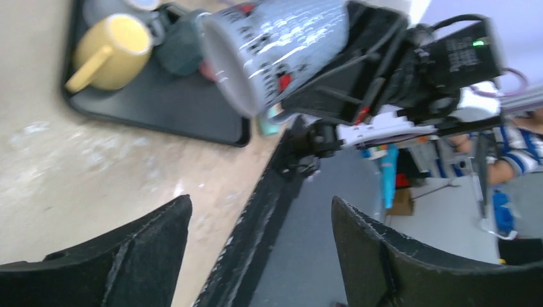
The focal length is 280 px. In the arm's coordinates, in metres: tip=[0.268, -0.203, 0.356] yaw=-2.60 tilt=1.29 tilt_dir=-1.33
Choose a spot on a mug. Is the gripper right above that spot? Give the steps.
Mug: pixel (114, 48)
Going straight down, the gripper lands at: (92, 227)
Offset right in the image ≈ -0.040 m, after correcting for the viewing angle (in raw pixels, the point is right of the landing spot)
Offset up in the image ≈ 0.214 m
Image right, in the arm's axes = (cos(yaw), sin(yaw)) = (cos(-2.60), sin(-2.60)) = (-0.857, -0.516)
Image up, in the arm's axes = (-sin(yaw), cos(yaw)) = (0.516, -0.857)
Move = offset right × image right + offset up × image up = -0.040 × (-0.857, -0.516) + 0.214 × (0.516, -0.857) = (0.145, -0.163) m
Goal = tip + move = (0.268, -0.203) + (0.145, -0.163) = (0.413, -0.366) m
Length of the move = √(0.145² + (-0.163)²) = 0.218 m
Lined up (within 0.02 m)? 0.218 ≥ 0.02, so no
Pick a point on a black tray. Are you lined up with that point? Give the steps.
Black tray: pixel (168, 103)
Going straight down, the gripper lands at: (92, 227)
Offset right in the image ≈ 0.079 m
Offset up in the image ≈ 0.220 m
Image right, in the arm's axes = (cos(yaw), sin(yaw)) = (cos(-2.60), sin(-2.60)) = (-0.857, -0.516)
Image up, in the arm's axes = (-sin(yaw), cos(yaw)) = (0.516, -0.857)
Move = offset right × image right + offset up × image up = 0.079 × (-0.857, -0.516) + 0.220 × (0.516, -0.857) = (0.046, -0.229) m
Goal = tip + move = (0.268, -0.203) + (0.046, -0.229) = (0.314, -0.432) m
Length of the move = √(0.046² + (-0.229)²) = 0.234 m
Lined up (within 0.02 m)? 0.234 ≥ 0.02, so no
